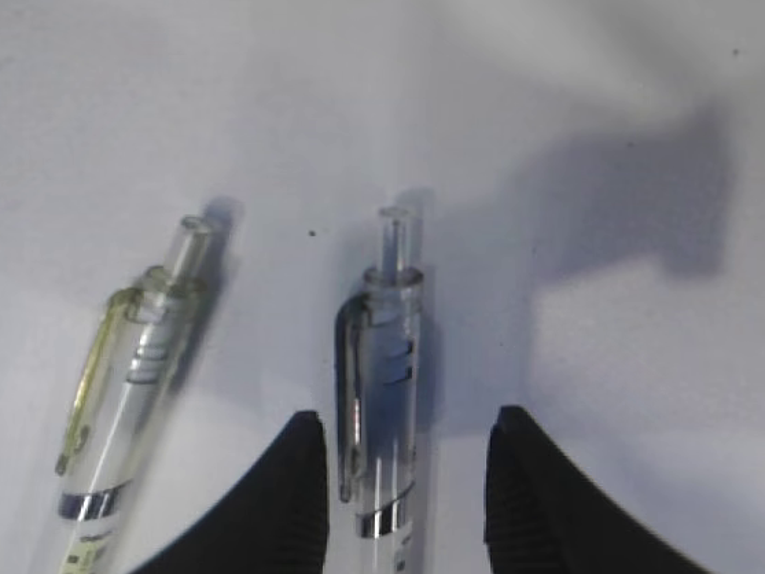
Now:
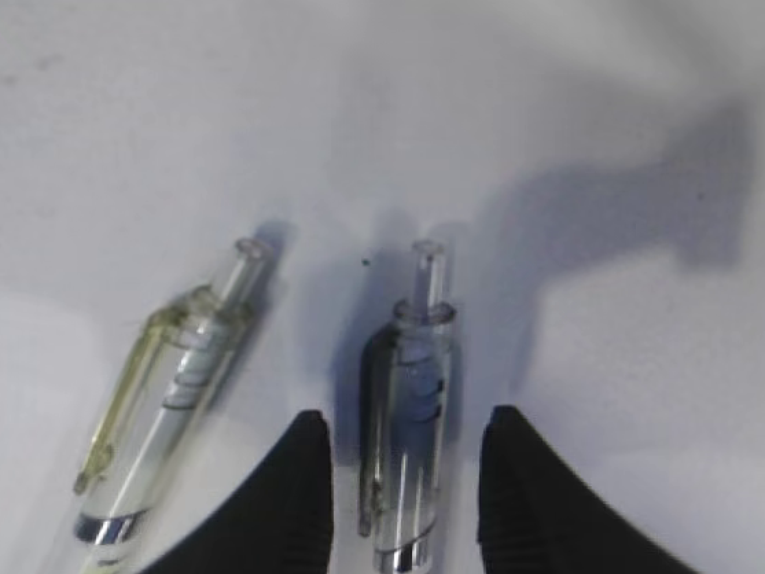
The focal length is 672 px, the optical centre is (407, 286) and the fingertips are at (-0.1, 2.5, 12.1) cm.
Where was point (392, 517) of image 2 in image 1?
[370, 480]
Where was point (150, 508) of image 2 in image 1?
[128, 482]
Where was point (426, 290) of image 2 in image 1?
[394, 254]
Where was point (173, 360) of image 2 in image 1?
[133, 336]
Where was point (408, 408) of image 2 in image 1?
[379, 371]
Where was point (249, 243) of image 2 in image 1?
[195, 220]
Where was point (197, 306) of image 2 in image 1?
[151, 284]
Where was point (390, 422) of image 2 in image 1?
[363, 386]
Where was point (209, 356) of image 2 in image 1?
[166, 329]
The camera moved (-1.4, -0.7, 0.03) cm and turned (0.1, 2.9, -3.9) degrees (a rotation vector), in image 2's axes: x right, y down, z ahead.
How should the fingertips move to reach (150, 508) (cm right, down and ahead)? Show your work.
In image 1: (128, 482)
Lens distortion: small
Corrected for the turn = (128, 482) rotated by (-0.1, -2.9, 3.9) degrees = (74, 467)
Shift in x = 74 - 150 = -76 px
Pixels from centre = 74 - 407 = -333 px
Depth = (focal length · move right - pixels from centre · move ahead) / shift = (672 · (-1.4) - (-333) · 0.03) / (-76) = (-940.8 - (-9.99)) / (-76) = -930.81 / (-76) = 12.2 cm
Right of the camera = (x - centre x) · depth / focal length = (150 - 407) · 12.2 / 672 = -4.7 cm
Down from the camera = (y - centre y) · depth / focal length = (508 - 286) · 12.2 / 672 = 4.0 cm
From the fingertips = (right, down, depth) - fingertips = (-4.7, 4.0, 12.2) - (-0.1, 2.5, 12.1) = (-4.6, 1.5, 0.1) cm
Between the fingers? maybe
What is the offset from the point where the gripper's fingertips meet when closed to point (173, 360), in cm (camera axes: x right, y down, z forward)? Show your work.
In image 1: (133, 336)
Lens distortion: small
Corrected for the turn = (133, 336) rotated by (-0.1, -2.9, 3.9) degrees = (90, 318)
Shift in x = 90 - 173 = -83 px
Pixels from centre = 90 - 407 = -317 px
Depth = (focal length · move right - pixels from centre · move ahead) / shift = (672 · (-1.4) - (-317) · 0.03) / (-83) = (-940.8 - (-9.51)) / (-83) = -931.29 / (-83) = 11.2 cm
Right of the camera = (x - centre x) · depth / focal length = (173 - 407) · 11.2 / 672 = -3.9 cm
Down from the camera = (y - centre y) · depth / focal length = (360 - 286) · 11.2 / 672 = 1.2 cm
From the fingertips = (right, down, depth) - fingertips = (-3.9, 1.2, 11.2) - (-0.1, 2.5, 12.1) = (-3.8, -1.3, -0.9) cm
Between the fingers? maybe
